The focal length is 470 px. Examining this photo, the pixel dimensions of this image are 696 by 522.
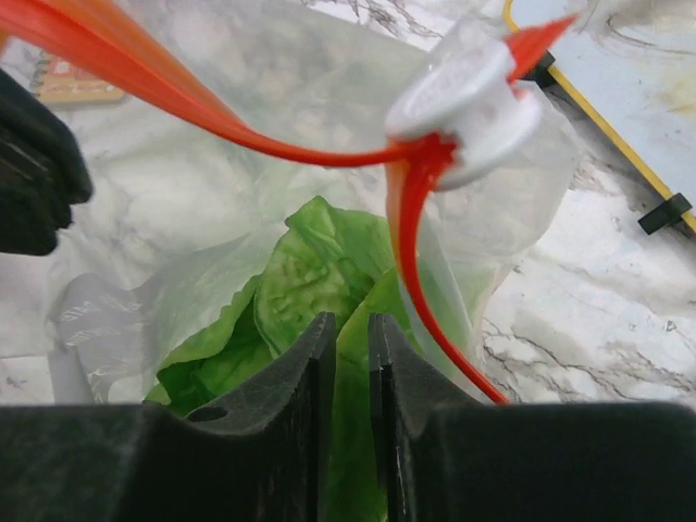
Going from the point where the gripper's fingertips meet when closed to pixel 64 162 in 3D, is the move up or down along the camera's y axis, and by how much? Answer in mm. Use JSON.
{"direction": "up", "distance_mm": 32}

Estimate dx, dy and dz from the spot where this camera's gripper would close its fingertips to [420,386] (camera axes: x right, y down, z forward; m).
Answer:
(0.011, 0.004, -0.063)

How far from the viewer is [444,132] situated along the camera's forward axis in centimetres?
10.0

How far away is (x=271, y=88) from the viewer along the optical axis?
1.344 feet

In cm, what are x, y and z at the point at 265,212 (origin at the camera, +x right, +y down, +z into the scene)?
(-6.1, -3.6, 35.9)

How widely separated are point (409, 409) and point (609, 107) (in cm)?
34.0

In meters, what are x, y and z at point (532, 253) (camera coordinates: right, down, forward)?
(0.131, -0.005, 0.326)

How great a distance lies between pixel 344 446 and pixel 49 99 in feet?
1.427

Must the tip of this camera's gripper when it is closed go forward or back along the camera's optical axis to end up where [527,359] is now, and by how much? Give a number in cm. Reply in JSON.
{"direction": "forward", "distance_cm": 14.8}

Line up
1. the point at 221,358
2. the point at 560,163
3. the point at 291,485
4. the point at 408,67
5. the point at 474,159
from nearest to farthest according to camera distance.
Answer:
the point at 291,485 < the point at 474,159 < the point at 221,358 < the point at 560,163 < the point at 408,67

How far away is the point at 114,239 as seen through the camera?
0.363 metres

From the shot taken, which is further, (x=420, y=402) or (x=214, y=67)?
(x=214, y=67)

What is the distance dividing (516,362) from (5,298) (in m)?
0.362

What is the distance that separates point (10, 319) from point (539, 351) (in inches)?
14.45

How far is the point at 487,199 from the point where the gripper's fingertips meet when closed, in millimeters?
225

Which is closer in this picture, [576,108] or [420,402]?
[420,402]

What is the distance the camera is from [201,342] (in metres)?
0.177

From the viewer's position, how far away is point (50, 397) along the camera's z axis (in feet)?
1.047

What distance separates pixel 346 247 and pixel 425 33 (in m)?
0.312

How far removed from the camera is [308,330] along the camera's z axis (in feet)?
0.414

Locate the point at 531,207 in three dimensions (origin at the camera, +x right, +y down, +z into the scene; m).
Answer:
(0.133, -0.039, 0.335)

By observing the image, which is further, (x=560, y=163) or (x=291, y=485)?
(x=560, y=163)

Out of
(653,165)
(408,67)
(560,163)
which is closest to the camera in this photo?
(653,165)

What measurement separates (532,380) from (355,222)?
175mm

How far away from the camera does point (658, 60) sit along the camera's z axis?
0.307 m

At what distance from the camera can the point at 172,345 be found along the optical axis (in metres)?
0.320

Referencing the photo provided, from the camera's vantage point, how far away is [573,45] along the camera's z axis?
1.133ft
